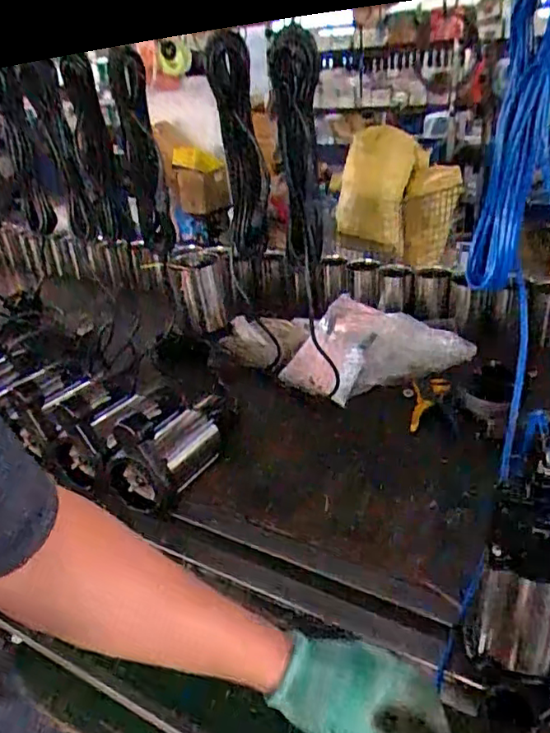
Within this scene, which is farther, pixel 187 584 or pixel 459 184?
pixel 459 184

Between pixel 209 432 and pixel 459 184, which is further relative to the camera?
pixel 459 184

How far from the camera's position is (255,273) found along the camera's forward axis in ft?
4.91

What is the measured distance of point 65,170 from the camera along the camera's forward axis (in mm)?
1114

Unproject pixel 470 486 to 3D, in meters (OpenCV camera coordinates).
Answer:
(0.286, 0.175, 0.849)

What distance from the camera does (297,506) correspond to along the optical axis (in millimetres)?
880

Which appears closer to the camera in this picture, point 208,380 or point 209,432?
point 209,432

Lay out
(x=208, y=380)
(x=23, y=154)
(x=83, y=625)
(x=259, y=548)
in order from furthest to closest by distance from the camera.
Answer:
(x=208, y=380) → (x=23, y=154) → (x=259, y=548) → (x=83, y=625)

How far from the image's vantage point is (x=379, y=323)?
3.901 ft

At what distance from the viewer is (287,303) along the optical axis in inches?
56.87

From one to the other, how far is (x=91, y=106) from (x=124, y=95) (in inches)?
3.26

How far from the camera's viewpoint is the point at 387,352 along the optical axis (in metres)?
1.24

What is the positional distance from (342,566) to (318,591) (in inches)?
2.09

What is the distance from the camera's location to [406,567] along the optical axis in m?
0.78

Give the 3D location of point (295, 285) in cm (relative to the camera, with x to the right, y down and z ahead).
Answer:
(4.8, -19.3, 138.0)

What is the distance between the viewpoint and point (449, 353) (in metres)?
1.18

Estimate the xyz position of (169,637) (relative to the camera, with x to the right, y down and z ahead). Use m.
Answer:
(-0.083, 0.213, 0.458)

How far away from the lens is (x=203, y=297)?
1.29m

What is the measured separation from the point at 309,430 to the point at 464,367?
335 millimetres

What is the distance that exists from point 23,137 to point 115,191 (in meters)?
0.23

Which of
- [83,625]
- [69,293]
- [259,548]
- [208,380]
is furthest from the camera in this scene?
[69,293]

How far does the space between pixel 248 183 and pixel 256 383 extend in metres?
0.45

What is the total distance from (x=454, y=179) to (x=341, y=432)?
1.94m
